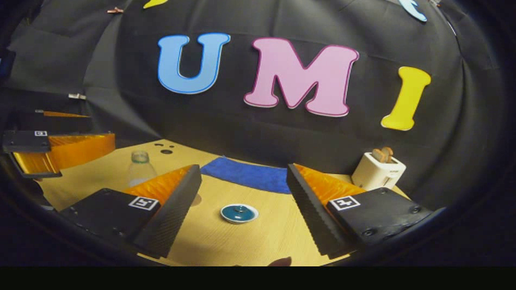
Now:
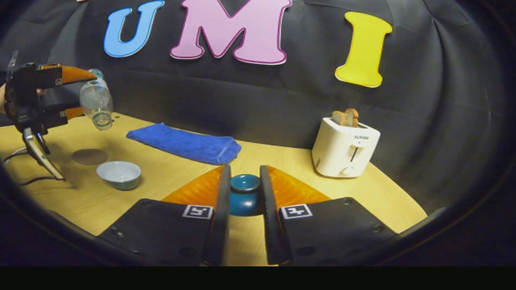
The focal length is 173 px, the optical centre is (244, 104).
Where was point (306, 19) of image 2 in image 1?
[367, 73]
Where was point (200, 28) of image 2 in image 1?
[275, 77]
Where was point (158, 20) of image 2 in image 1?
[225, 59]
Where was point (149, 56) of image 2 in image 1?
[217, 97]
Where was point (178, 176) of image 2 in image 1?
[272, 211]
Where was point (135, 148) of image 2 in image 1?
[217, 184]
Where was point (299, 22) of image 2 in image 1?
[361, 76]
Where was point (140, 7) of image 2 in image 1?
[200, 38]
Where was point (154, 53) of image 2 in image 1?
[222, 91]
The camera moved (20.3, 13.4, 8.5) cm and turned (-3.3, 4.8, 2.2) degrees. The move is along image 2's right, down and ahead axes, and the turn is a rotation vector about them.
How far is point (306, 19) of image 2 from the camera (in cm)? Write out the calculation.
Match in image 1: (367, 73)
Lens distortion: too large to triangulate
Depth by eye ≈ 46.7 cm
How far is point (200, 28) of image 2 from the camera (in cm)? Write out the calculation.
Match in image 1: (275, 77)
Lens distortion: too large to triangulate
Depth by eye ≈ 53.5 cm
